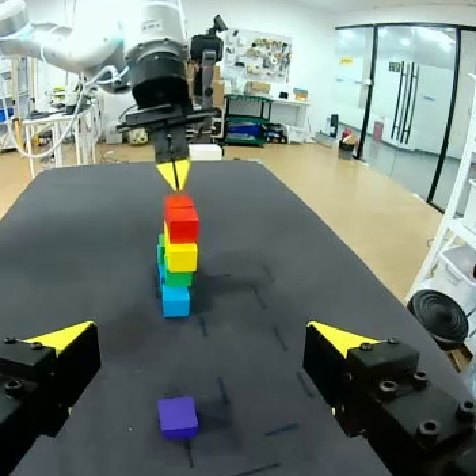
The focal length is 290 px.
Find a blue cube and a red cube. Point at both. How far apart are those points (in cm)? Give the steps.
Blue cube: at (174, 297), depth ≈ 32.2 cm
Red cube: at (183, 225), depth ≈ 30.3 cm
Offset in the image plane ≈ 8.4 cm
Depth offset = 32.2 − 30.3 = 1.9 cm
Total distance = √(offset in the image plane² + depth offset²) = √(8.4² + 1.9²) = 8.6 cm
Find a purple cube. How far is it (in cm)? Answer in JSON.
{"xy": [178, 415], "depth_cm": 19.7}
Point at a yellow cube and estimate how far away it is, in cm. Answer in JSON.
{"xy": [181, 255], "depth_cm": 30.8}
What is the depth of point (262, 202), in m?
0.630
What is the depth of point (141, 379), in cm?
25.4
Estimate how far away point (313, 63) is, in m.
4.090
